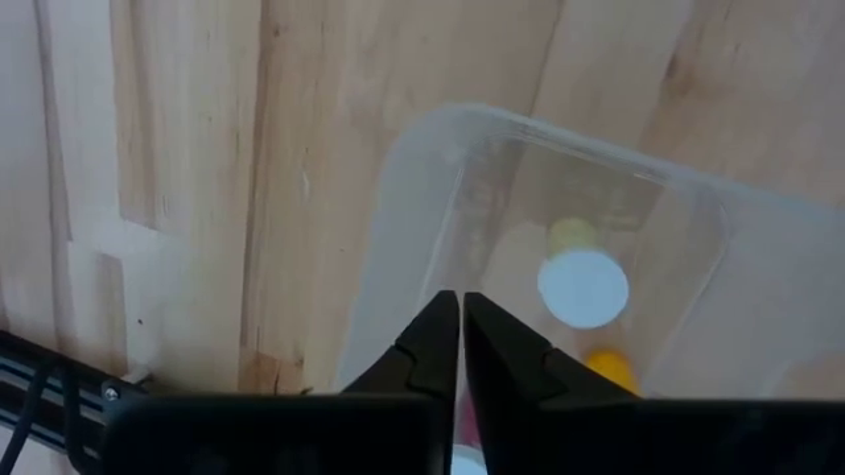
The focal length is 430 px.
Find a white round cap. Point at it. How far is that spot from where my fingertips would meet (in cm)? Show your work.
Where the fingertips would meet: pixel (465, 316), depth: about 11.0 cm
White round cap: pixel (582, 281), depth: about 14.0 cm
Forward = object depth - fingertip depth = 14.0 - 11.0 = 3.0 cm
Right of the fingertips: about 4.2 cm
Down from the fingertips: about -0.6 cm
Distance = sqrt(forward^2 + right^2 + down^2) = sqrt(3.0^2 + 4.2^2 + (-0.6)^2) = 5.2 cm
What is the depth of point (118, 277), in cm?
28.6
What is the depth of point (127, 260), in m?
0.279
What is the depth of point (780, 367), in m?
0.195
